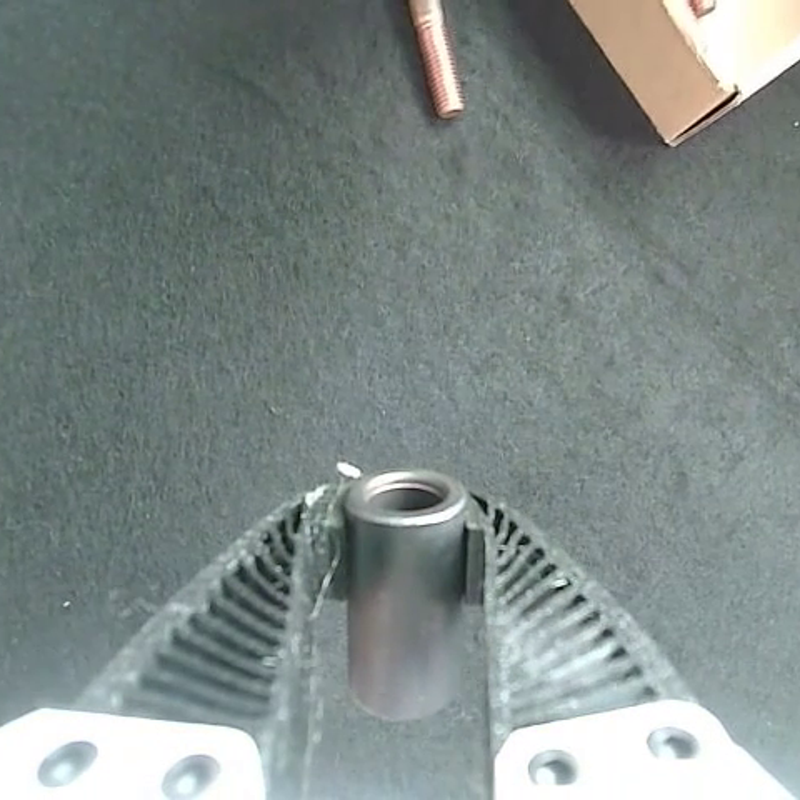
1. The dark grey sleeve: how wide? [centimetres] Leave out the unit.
1.9
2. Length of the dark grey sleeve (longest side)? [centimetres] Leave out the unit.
4.2
